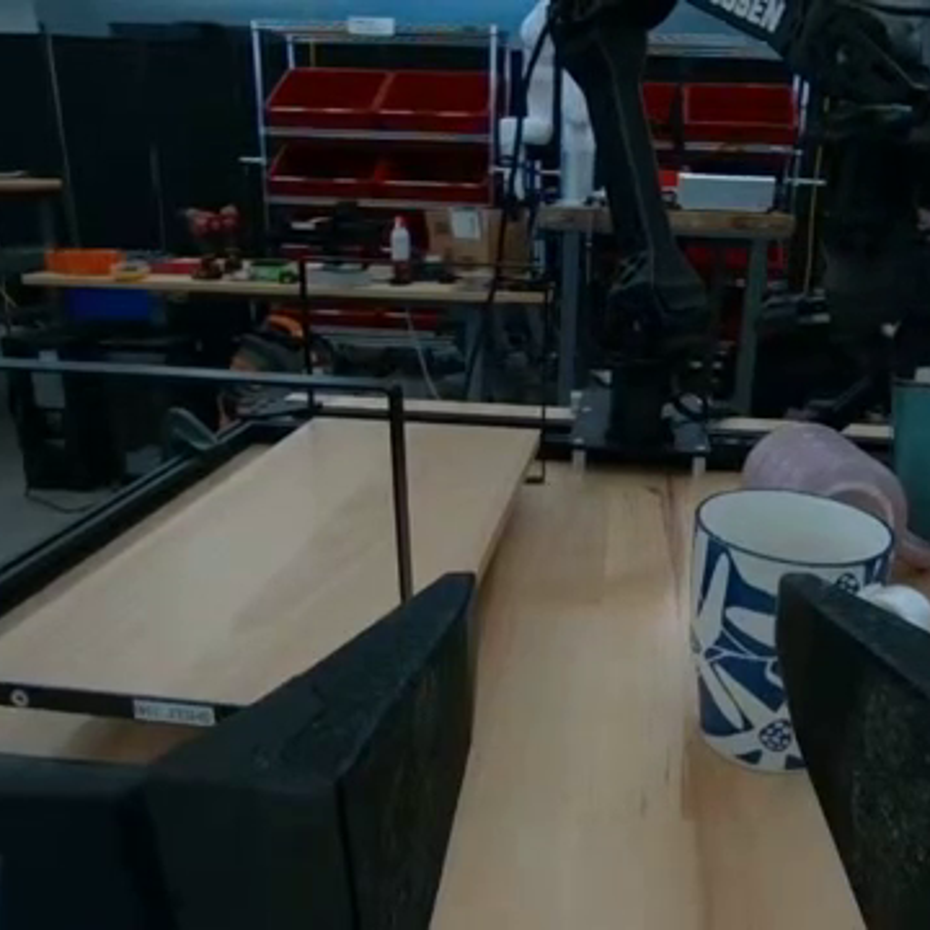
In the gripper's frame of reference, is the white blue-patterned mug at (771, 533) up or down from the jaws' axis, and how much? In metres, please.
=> Shift 0.091m down.
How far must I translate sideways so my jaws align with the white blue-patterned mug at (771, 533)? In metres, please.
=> It comes to 0.077m right.
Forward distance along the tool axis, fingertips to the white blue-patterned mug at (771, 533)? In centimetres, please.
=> About 23.3cm.
